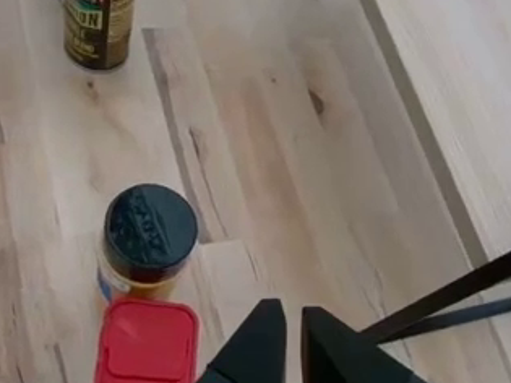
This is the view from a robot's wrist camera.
Report the point-to-point distance between the dark-lidded orange jar @ column 150, row 237 and the yellow-lidded jar @ column 106, row 52.
A. 13.7 cm B. 20.7 cm
B
How wide is the dark-lidded orange jar @ column 150, row 237, so I know how far to open the claw?
A. 2.0 cm B. 2.9 cm C. 4.1 cm D. 1.4 cm
C
I need to know which of the dark-lidded orange jar @ column 150, row 237 and the yellow-lidded jar @ column 106, row 52 is farther from the camera.
A. the dark-lidded orange jar B. the yellow-lidded jar
B
